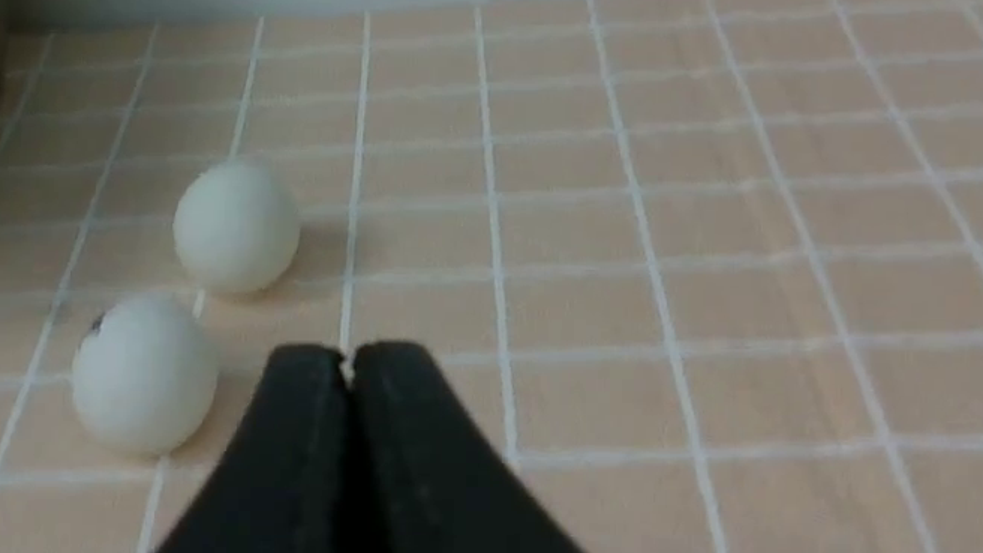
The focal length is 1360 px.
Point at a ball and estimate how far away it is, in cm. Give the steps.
Position in the image: (144, 379)
Endpoints: (100, 444), (189, 311)
Size in the image = sqrt((189 - 100)^2 + (444 - 311)^2) = 160 px
Actual size: about 4.2 cm
Depth = focal length * actual size / size in the image = 1360 * 4.2 / 160 = 35.7 cm
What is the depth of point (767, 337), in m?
0.40
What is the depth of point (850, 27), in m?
0.55
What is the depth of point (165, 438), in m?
0.37
